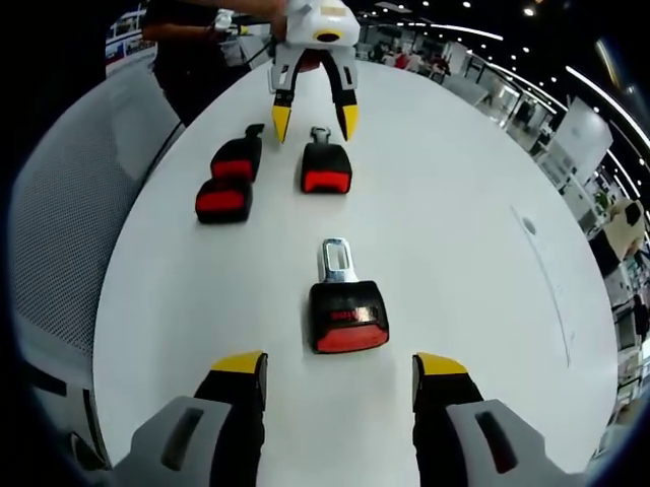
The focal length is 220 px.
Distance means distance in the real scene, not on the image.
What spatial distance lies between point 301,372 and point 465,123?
0.773m

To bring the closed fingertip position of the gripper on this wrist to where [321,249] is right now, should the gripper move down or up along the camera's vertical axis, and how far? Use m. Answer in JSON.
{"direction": "up", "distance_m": 0.064}

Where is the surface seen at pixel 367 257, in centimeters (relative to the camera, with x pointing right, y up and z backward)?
(3.0, -0.5, -18.5)

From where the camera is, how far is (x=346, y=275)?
0.164 meters

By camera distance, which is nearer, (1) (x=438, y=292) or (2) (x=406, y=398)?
(2) (x=406, y=398)

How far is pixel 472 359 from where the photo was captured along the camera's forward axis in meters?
0.142

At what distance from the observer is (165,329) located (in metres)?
0.124

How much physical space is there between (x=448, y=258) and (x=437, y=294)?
0.153 ft

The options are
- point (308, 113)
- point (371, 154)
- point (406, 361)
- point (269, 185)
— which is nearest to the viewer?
point (406, 361)

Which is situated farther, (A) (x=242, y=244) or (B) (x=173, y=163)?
(B) (x=173, y=163)

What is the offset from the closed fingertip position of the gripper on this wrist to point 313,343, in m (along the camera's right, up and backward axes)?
(-0.016, 0.003, -0.003)

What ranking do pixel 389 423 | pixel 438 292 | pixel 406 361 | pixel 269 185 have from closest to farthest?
pixel 389 423 < pixel 406 361 < pixel 438 292 < pixel 269 185

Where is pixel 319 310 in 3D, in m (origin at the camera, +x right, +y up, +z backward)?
(-0.008, -0.037, -0.130)

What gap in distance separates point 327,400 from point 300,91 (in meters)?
0.581

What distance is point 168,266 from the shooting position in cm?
15.2

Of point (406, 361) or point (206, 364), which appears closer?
point (206, 364)

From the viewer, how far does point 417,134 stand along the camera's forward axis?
1.152 ft

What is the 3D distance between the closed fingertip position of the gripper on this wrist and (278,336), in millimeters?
44

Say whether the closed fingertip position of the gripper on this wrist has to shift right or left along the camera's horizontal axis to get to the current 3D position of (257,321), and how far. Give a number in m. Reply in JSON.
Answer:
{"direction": "left", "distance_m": 0.058}

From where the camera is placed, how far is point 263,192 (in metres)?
0.211

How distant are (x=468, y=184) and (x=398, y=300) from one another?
0.252 m

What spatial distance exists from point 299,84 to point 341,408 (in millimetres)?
668

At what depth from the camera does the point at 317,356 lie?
136 millimetres

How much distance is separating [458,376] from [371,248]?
0.444ft

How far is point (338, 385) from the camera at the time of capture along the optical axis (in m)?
0.127

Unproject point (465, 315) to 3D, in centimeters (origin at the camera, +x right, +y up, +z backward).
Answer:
(12.4, -5.9, -16.6)

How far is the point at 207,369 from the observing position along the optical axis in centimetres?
11.7
